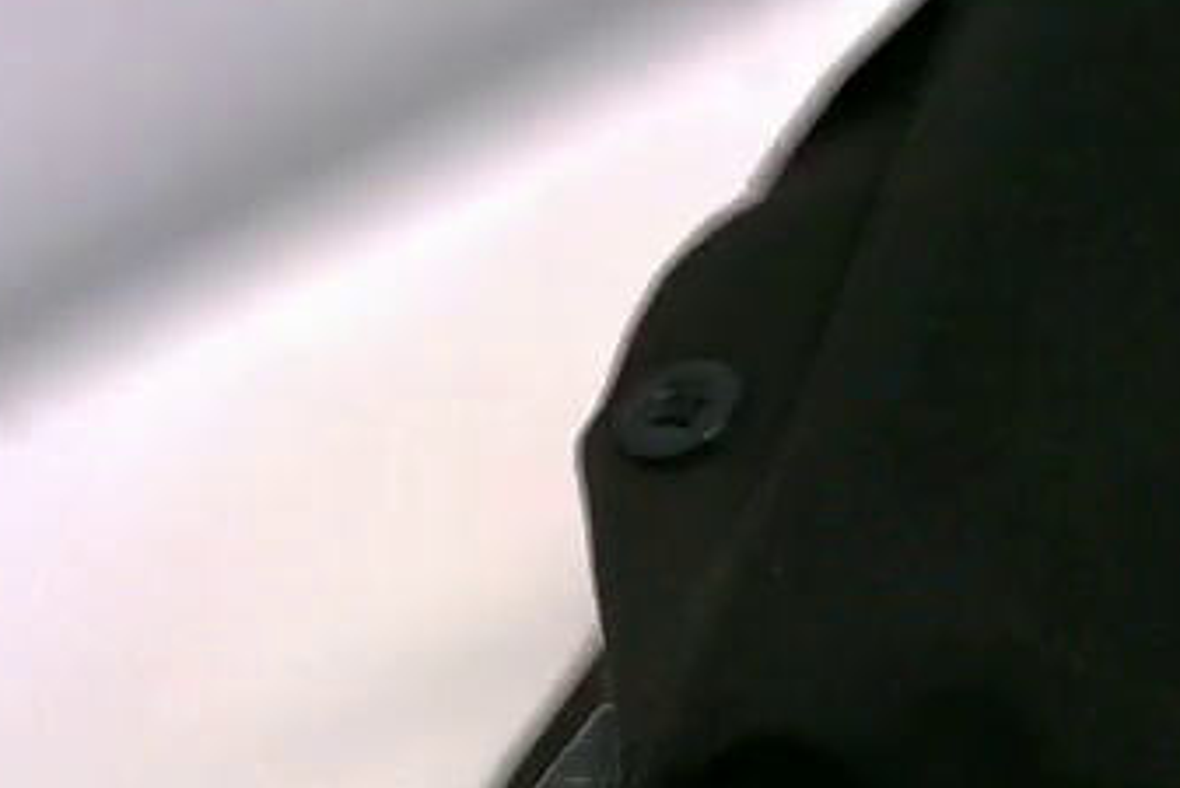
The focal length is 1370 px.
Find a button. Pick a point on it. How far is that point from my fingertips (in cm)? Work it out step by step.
Where the fingertips would meet: at (659, 737), depth ≈ 14.9 cm
Button: at (677, 411), depth ≈ 13.5 cm
Ahead = object depth - fingertip depth = 13.5 - 14.9 = -1.4 cm
Right of the fingertips ≈ 0.2 cm
Down from the fingertips ≈ -3.4 cm
Total distance = √(ahead² + right² + down²) = √((-1.4)² + 0.2² + (-3.4)²) = 3.7 cm
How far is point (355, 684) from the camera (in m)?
0.46
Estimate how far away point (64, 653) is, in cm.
48.6
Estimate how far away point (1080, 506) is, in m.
0.12
